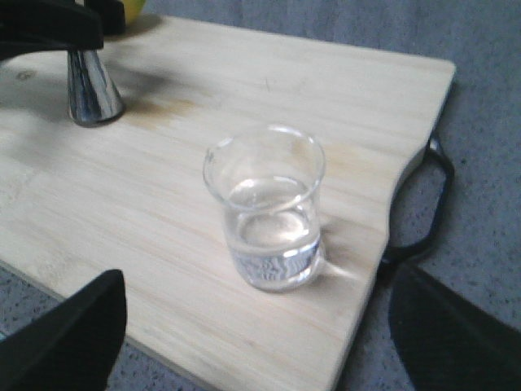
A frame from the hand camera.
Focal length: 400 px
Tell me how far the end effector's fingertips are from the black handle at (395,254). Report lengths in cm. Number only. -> 10.2
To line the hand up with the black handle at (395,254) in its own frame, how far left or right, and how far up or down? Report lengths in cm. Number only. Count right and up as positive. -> [6.5, -2.9]
